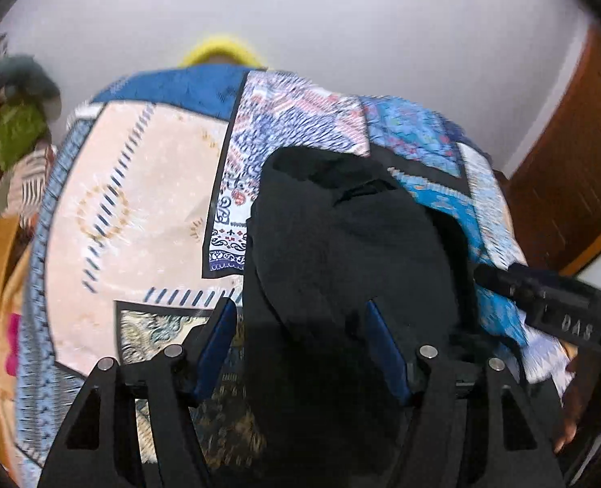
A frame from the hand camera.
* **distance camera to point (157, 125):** 21 cm.
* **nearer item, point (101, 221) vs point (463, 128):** Point (101, 221).
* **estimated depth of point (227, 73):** 29 cm.
